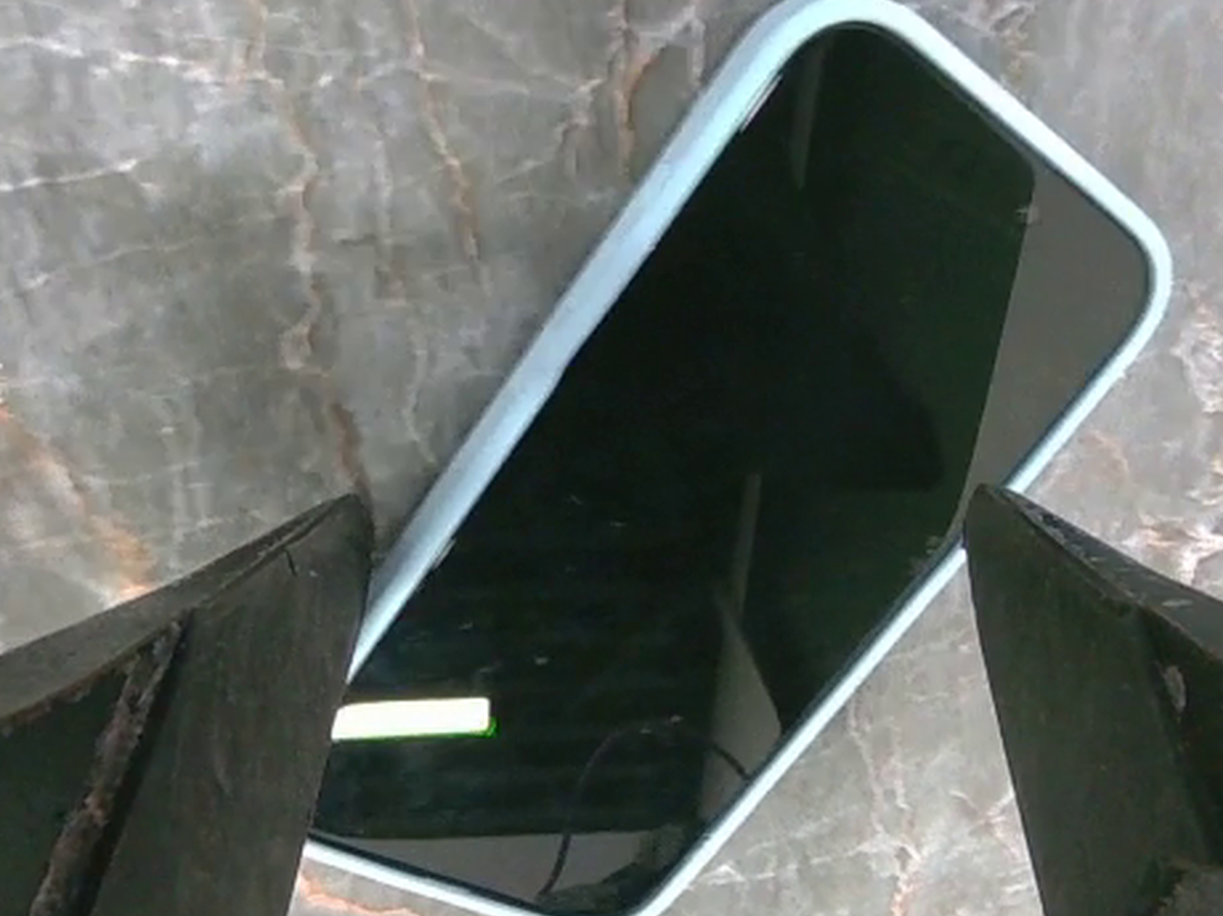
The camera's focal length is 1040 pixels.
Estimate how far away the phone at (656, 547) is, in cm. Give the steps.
True size ≈ 15.7 cm
Opposite edges: (388, 884), (1013, 102)
Apparent size = √((1013 - 388)² + (884 - 102)²) = 1001 px
Depth = focal length · true size / apparent size = 1040 · 15.7 / 1001 = 16.3 cm
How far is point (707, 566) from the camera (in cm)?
16.2
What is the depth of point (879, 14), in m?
0.133
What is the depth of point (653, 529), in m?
0.157
